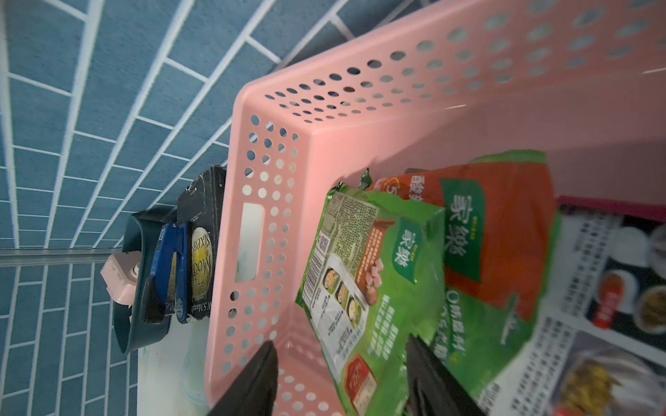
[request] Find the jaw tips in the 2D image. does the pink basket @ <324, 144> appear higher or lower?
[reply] Higher
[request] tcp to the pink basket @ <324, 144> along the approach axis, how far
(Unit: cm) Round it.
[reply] 20 cm
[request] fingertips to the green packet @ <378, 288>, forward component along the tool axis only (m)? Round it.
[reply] 0.05 m
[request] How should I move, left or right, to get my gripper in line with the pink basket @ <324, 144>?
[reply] Left
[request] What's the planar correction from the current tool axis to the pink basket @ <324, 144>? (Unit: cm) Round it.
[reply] 1 cm left, then 4 cm up
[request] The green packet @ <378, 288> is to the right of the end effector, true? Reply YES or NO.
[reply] YES
